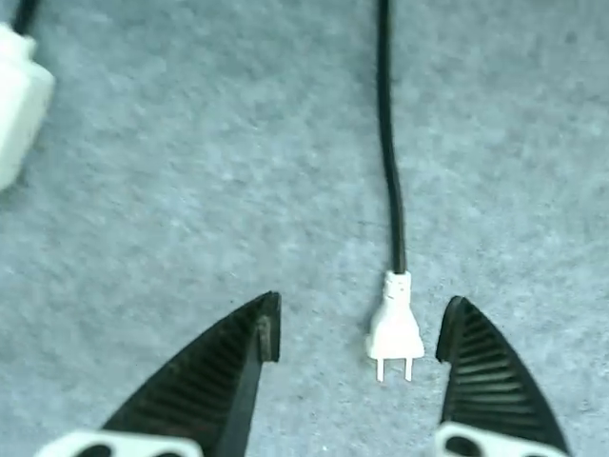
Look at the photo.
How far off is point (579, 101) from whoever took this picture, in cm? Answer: About 15.4 cm from the camera.
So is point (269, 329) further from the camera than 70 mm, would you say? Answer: yes
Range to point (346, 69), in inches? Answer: Depth: 5.9 in.
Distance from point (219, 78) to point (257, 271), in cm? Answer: They're about 7.9 cm apart.
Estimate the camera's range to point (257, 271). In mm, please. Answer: 184 mm.
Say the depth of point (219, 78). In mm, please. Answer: It's roughly 152 mm from the lens.
